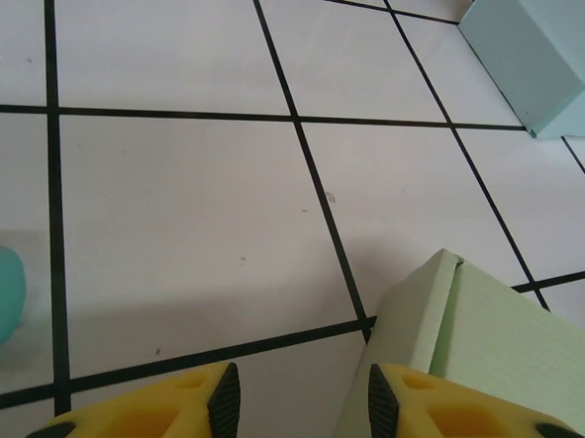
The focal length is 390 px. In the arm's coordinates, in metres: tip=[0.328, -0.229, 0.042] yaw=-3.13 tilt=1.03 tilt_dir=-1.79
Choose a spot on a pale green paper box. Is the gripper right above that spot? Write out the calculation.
Pale green paper box: pixel (452, 323)
Going straight down, the gripper lands at: (261, 401)
Gap right in the picture ≈ 0.046 m
Gap up in the picture ≈ 0.019 m
Picture right, in the arm's axes = (cos(yaw), sin(yaw)) = (cos(-3.13), sin(-3.13)) = (-1.000, -0.012)
Picture up, in the arm's axes = (-sin(yaw), cos(yaw)) = (0.012, -1.000)
Move = gap right * picture right + gap up * picture up = 0.046 * (-1.000, -0.012) + 0.019 * (0.012, -1.000) = (-0.046, -0.020) m
New position = tip + move = (0.328, -0.229) + (-0.046, -0.020) = (0.282, -0.249) m
Length of the move = sqrt((-0.046)^2 + (-0.020)^2) = 0.050 m
Lined up (within 0.02 m)? 0.050 >= 0.02, so no
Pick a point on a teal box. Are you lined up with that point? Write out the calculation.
Teal box: pixel (547, 51)
Going straight down, the gripper lands at: (261, 401)
Gap right in the picture ≈ 0.155 m
Gap up in the picture ≈ 0.198 m
Picture right, in the arm's axes = (cos(yaw), sin(yaw)) = (cos(-3.13), sin(-3.13)) = (-1.000, -0.012)
Picture up, in the arm's axes = (-sin(yaw), cos(yaw)) = (0.012, -1.000)
Move = gap right * picture right + gap up * picture up = 0.155 * (-1.000, -0.012) + 0.198 * (0.012, -1.000) = (-0.153, -0.200) m
New position = tip + move = (0.328, -0.229) + (-0.153, -0.200) = (0.175, -0.429) m
Length of the move = sqrt((-0.153)^2 + (-0.200)^2) = 0.252 m
Lined up (within 0.02 m)? 0.252 >= 0.02, so no
